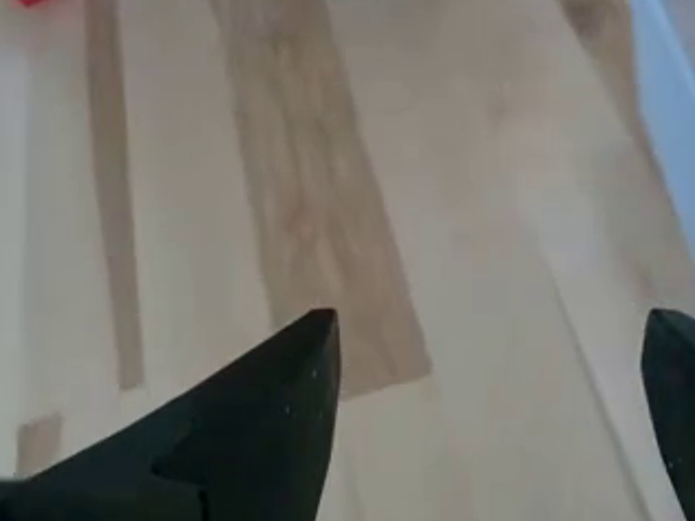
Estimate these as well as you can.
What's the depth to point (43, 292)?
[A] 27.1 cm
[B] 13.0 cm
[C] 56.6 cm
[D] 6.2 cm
A
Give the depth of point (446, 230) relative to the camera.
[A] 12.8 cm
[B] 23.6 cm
B
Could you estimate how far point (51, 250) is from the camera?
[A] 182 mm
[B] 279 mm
B
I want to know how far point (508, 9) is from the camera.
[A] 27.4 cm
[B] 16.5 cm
A
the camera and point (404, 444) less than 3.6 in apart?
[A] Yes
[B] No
B
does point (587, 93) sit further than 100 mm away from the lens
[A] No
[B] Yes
B
